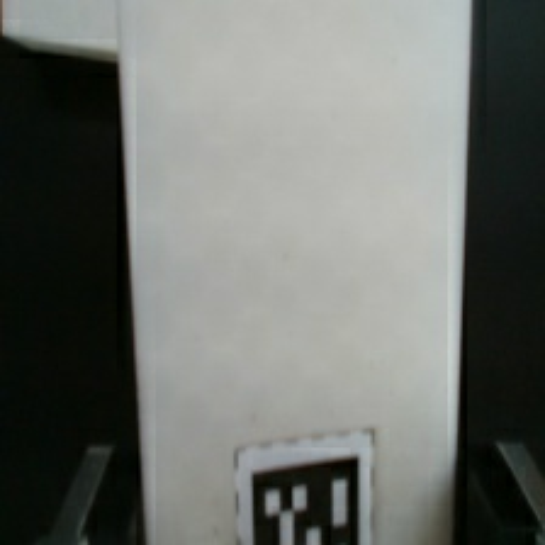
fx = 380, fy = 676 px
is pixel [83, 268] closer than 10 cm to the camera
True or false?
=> false
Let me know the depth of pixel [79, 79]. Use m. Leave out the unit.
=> 0.209
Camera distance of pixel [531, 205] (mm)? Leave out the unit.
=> 255
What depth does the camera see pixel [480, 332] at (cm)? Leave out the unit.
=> 25.8
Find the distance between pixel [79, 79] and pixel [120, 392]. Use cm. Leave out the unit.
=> 10.2
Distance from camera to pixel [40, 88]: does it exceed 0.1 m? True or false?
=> true
